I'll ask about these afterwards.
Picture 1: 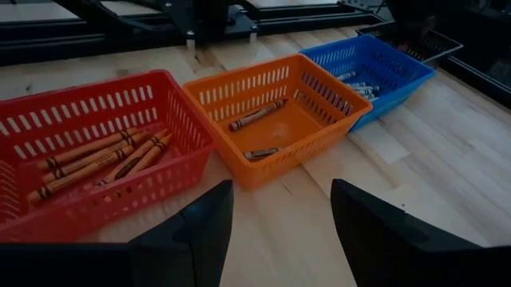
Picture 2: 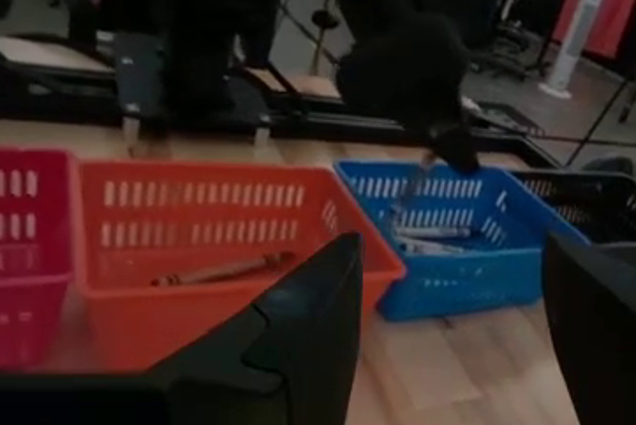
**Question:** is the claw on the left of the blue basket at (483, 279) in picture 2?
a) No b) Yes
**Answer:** b

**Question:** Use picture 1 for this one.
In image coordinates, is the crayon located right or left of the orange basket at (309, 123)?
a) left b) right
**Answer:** a

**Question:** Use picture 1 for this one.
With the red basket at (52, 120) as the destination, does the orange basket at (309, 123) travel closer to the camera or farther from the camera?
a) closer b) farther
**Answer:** a

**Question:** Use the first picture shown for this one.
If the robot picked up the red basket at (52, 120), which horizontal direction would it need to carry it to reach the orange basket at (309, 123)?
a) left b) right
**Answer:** b

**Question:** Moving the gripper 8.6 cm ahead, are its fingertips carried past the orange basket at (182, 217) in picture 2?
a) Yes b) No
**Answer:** b

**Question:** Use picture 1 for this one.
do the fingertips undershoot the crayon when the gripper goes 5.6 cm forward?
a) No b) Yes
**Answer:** b

